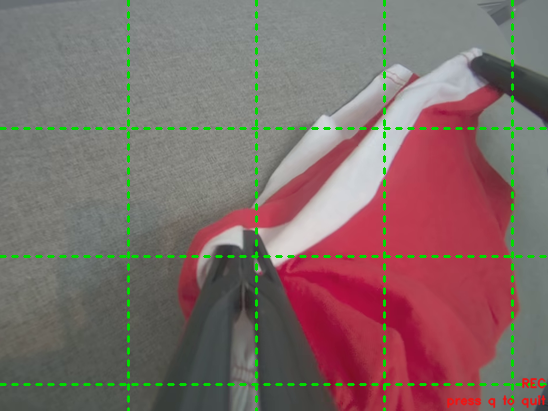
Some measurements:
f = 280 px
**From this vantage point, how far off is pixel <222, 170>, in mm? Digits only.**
149

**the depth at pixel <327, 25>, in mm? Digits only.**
237

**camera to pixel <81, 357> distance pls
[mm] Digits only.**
95

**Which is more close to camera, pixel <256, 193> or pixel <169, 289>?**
pixel <169, 289>

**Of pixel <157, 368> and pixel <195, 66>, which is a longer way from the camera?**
pixel <195, 66>

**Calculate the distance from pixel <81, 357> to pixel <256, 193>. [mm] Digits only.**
108

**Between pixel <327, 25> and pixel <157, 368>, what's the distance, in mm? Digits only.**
267

